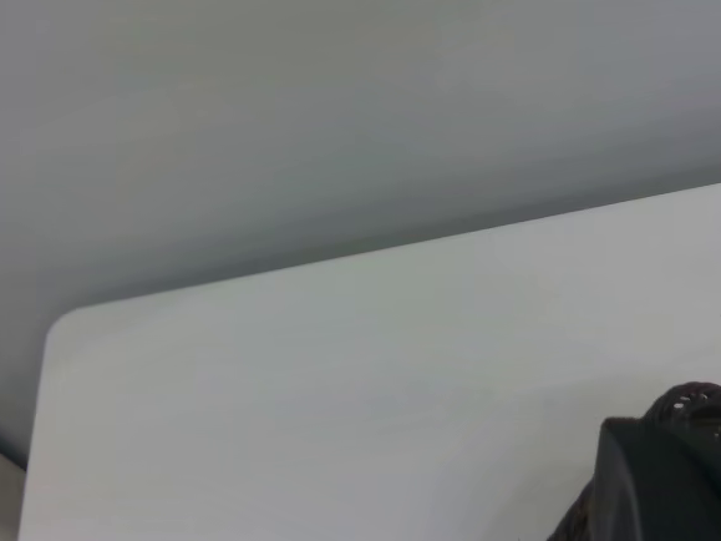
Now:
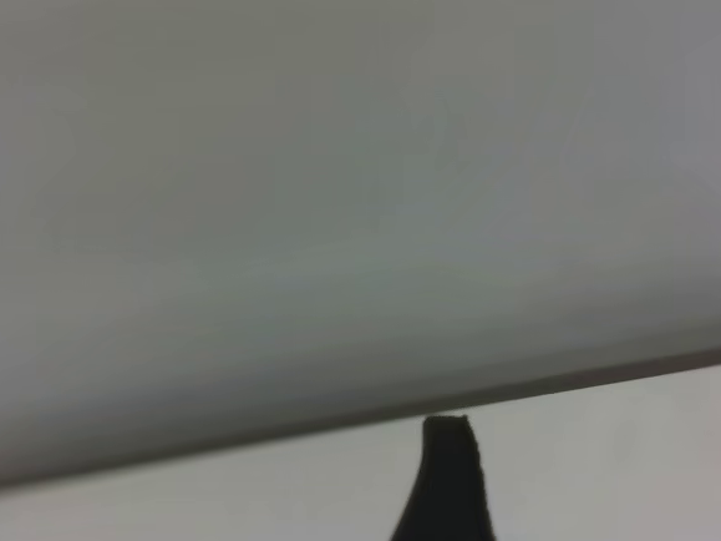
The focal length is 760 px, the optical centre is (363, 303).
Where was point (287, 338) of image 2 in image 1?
[398, 173]
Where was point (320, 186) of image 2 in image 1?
[417, 31]
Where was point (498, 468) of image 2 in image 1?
[572, 260]
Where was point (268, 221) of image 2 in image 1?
[379, 65]
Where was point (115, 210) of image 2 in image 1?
[269, 60]
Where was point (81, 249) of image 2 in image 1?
[246, 96]
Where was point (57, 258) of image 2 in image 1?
[230, 104]
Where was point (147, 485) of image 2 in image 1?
[300, 286]
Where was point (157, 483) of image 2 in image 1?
[307, 284]
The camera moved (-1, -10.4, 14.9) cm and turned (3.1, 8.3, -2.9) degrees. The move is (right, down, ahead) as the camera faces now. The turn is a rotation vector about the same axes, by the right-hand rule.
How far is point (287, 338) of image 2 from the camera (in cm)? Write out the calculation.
Same point in image 1: (398, 173)
Lens distortion: small
Without the rotation = (398, 173) rotated by (-3.1, -8.3, 2.9) degrees = (293, 214)
Disparity in y = 214 − 338 = -124 px
Pixels from centre = 214 − 303 = -89 px
Depth = (focal length × move down − pixels from centre × move ahead) ÷ disparity = (760 × (-10.4) − (-89) × 14.9) ÷ (-124) = (-7904 − (-1326.1)) ÷ (-124) = -6577.9 ÷ (-124) = 53.0 cm
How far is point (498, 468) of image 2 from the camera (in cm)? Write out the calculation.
Same point in image 1: (572, 260)
Lens distortion: small
Without the rotation = (572, 260) rotated by (-3.1, -8.3, 2.9) degrees = (458, 309)
Disparity in y = 309 − 468 = -159 px
Pixels from centre = 309 − 303 = 6 px
Depth = (focal length × move down − pixels from centre × move ahead) ÷ disparity = (760 × (-10.4) − 6 × 14.9) ÷ (-159) = (-7904 − 89.4) ÷ (-159) = -7993.4 ÷ (-159) = 50.3 cm
